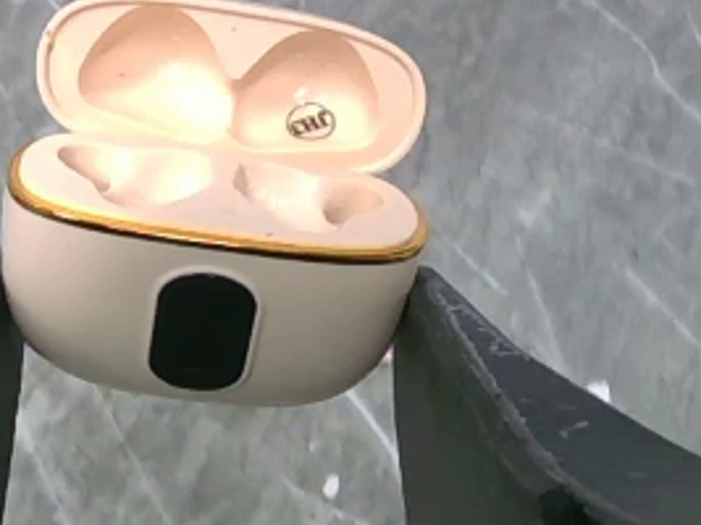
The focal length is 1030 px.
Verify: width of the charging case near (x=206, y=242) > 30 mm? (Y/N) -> Y
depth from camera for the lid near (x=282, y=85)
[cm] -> 14.1
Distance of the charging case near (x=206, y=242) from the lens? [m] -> 0.121
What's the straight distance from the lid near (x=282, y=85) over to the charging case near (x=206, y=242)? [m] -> 0.029
